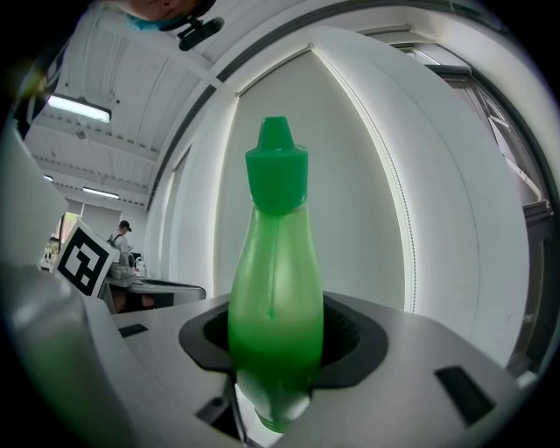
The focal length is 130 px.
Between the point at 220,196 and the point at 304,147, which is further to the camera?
the point at 220,196

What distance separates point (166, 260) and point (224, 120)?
1.834m

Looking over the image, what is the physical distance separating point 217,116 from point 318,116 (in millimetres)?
879

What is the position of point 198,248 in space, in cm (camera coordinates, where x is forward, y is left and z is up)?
(62.8, 43.6, -12.5)

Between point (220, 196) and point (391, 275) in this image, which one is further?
point (220, 196)

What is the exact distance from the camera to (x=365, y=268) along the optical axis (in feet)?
0.894

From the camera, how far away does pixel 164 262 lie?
1509 mm

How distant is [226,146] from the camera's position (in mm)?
815

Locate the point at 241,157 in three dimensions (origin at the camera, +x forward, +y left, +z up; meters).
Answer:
(0.657, 0.211, 0.364)

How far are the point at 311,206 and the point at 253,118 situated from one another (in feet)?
2.381

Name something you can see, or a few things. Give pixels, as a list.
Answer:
- green cleaner bottle (275, 306)

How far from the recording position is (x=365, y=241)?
11.11 inches

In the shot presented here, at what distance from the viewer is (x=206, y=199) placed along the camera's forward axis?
70.4 cm

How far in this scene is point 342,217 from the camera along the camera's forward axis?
1.059 feet

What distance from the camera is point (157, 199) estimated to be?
2094 mm

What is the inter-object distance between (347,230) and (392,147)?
0.803ft

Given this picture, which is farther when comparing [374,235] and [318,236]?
[318,236]

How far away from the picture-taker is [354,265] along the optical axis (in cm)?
28.7
